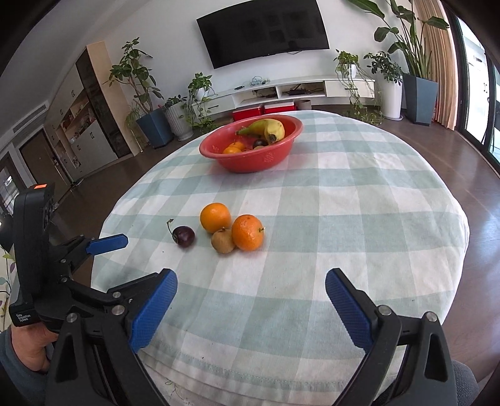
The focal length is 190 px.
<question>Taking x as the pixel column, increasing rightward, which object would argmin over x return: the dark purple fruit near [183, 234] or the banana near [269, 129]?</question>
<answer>the dark purple fruit</answer>
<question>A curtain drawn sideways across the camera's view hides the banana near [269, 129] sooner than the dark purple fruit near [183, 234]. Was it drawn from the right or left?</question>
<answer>right</answer>
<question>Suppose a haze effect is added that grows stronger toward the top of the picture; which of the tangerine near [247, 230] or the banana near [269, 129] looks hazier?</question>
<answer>the banana</answer>
